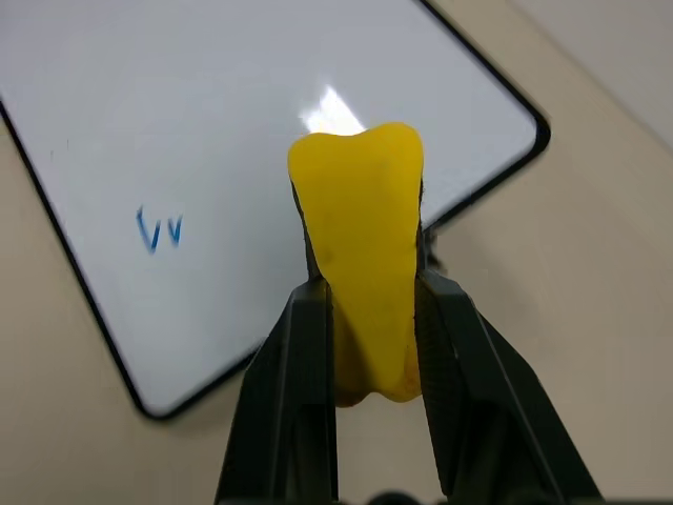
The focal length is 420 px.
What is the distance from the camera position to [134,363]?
0.614 ft

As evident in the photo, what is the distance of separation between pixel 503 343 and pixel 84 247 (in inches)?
8.00

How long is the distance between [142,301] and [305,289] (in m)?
0.136

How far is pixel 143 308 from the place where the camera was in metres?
0.193

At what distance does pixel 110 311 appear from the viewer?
19.5 cm

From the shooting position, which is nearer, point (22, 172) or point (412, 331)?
point (412, 331)

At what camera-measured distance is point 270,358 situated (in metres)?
0.071

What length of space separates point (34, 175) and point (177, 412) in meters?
0.147

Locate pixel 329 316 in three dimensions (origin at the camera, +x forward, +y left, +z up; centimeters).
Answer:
(7.9, 0.0, -1.2)

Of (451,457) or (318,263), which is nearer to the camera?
(451,457)

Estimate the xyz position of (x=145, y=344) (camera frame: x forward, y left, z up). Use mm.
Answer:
(189, 85, -42)

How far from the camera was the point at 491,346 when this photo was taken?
70 mm

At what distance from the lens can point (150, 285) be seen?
0.638ft

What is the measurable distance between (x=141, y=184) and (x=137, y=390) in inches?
3.88

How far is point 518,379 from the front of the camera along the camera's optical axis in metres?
0.066

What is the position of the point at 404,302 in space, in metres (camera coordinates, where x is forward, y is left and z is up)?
(0.094, -0.017, -0.011)

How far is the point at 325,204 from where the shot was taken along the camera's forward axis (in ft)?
0.320

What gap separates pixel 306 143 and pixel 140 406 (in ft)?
0.483

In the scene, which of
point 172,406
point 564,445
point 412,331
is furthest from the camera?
point 172,406

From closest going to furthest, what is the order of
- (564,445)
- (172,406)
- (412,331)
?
1. (564,445)
2. (412,331)
3. (172,406)

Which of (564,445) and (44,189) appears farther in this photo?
(44,189)

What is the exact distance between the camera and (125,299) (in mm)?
195

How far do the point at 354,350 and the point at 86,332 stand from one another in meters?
0.155
